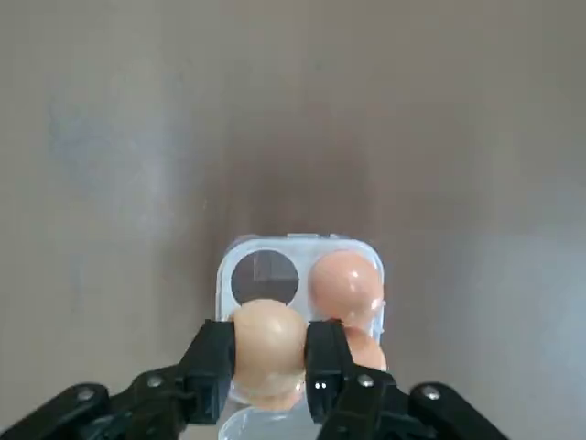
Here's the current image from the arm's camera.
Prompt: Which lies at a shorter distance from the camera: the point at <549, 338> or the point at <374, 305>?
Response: The point at <374, 305> sits closer.

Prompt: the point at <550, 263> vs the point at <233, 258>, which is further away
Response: the point at <550, 263>

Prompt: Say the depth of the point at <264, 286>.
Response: It's about 23.6 centimeters away.

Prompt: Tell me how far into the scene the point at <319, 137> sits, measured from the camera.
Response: Roughly 23.5 centimeters from the viewpoint.

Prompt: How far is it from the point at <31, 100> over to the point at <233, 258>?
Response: Somewhere around 14.5 centimeters.

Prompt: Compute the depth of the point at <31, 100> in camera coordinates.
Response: Looks like 19.8 centimeters.

